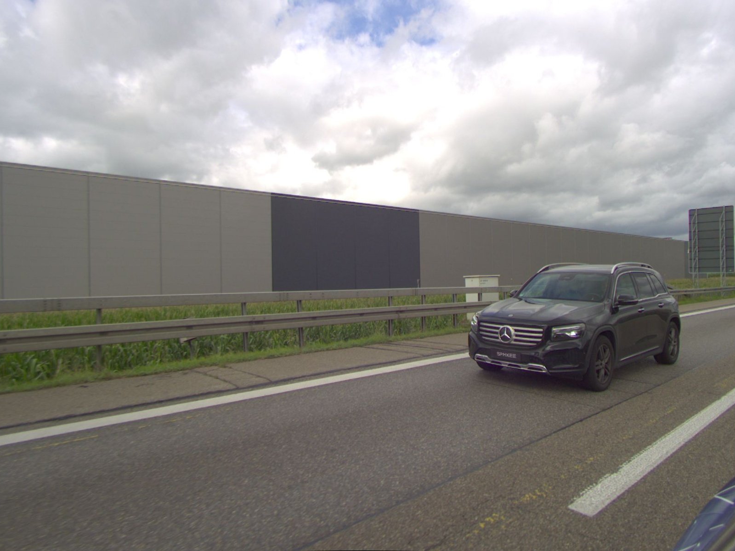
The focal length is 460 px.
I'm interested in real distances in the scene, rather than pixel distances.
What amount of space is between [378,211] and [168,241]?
112 feet

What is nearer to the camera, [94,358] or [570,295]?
[570,295]

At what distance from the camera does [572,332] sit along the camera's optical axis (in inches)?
233

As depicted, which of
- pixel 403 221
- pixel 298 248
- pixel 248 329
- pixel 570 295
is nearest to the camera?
pixel 570 295

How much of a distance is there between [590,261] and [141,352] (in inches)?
467

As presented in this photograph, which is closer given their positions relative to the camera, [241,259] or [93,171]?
[93,171]

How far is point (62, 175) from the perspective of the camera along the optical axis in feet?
156

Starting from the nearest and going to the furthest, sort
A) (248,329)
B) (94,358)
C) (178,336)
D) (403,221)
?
1. (178,336)
2. (248,329)
3. (94,358)
4. (403,221)

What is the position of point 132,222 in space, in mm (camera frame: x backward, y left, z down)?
(-51887, 27005, -5854)

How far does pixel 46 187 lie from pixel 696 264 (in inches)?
2542

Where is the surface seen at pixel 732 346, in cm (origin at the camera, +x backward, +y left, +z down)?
(-939, -743, 139)

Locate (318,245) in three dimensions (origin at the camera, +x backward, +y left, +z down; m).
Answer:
(-68.07, 7.37, -4.25)

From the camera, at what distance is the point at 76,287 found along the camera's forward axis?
48399 mm

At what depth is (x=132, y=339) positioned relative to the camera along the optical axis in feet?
24.1

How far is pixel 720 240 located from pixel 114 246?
2402 inches

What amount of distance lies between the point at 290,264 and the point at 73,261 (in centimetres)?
2636

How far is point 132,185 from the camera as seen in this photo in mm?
51974

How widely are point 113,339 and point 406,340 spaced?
5952 millimetres

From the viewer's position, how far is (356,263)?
239ft

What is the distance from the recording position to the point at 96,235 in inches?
1953

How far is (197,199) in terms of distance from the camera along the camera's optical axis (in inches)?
2233

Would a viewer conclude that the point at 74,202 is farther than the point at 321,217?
No

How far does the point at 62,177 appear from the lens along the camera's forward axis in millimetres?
47617
